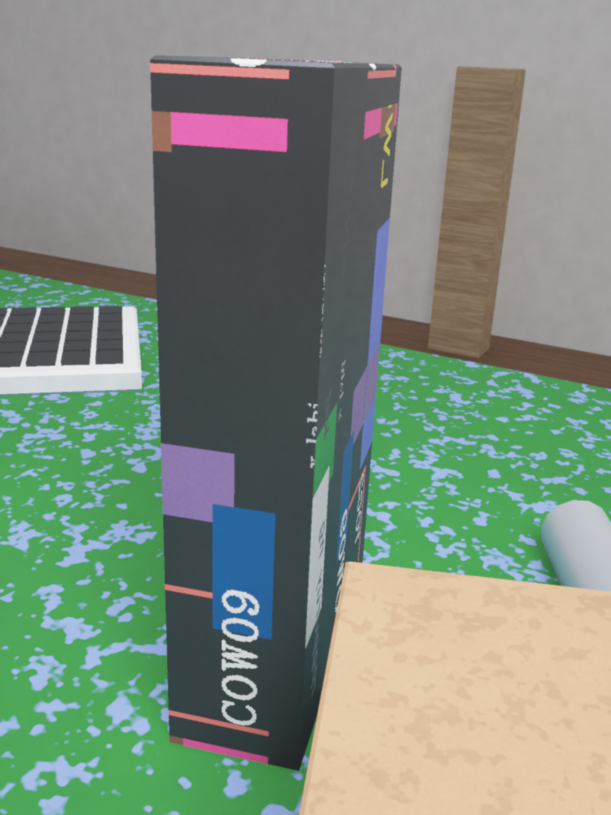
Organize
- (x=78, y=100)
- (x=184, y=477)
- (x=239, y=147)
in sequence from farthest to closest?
(x=78, y=100), (x=184, y=477), (x=239, y=147)

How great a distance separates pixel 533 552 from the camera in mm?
340

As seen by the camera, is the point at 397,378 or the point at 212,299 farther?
the point at 397,378

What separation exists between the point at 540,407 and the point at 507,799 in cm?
38.1

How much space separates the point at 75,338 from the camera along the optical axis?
1.681 ft

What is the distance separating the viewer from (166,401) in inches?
7.75

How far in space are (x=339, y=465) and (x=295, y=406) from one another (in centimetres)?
4.5

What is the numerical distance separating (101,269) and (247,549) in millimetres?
3597

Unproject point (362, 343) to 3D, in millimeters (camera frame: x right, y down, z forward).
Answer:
(16, -19, 242)

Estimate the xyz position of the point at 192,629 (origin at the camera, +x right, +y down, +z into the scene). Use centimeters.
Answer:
(-3.0, 5.9, 22.1)

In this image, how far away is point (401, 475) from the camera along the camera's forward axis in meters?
0.398

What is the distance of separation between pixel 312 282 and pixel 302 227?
12mm

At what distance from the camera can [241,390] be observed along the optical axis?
191 millimetres

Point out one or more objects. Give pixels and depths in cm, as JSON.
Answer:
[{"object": "box", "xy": [265, 376], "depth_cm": 18.9}]

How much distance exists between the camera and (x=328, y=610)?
0.801ft

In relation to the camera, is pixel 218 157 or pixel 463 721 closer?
pixel 463 721

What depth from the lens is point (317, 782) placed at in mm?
126

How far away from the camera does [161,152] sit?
175 millimetres
